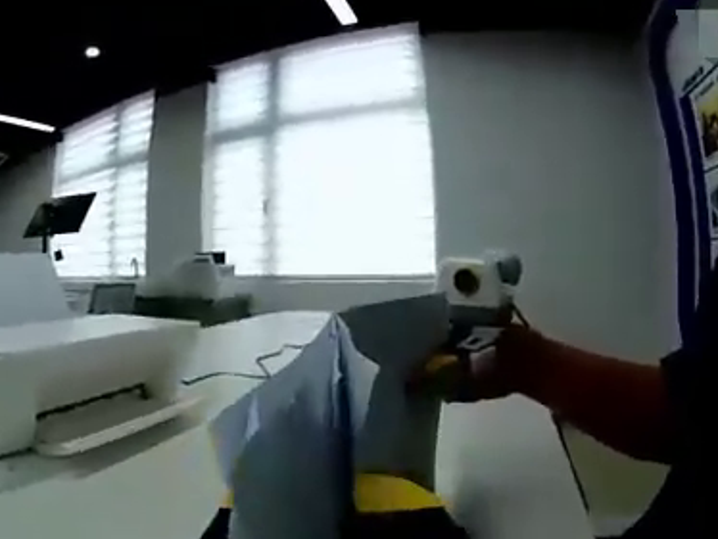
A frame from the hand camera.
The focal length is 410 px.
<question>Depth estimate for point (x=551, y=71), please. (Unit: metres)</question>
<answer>~2.29 meters</answer>
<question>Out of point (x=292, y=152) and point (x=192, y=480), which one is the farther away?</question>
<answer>point (x=292, y=152)</answer>
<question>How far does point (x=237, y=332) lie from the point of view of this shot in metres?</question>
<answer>~1.44 meters</answer>
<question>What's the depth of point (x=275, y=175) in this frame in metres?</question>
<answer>~2.83 meters</answer>
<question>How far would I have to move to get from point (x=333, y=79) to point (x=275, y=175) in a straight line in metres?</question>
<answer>~0.83 meters</answer>
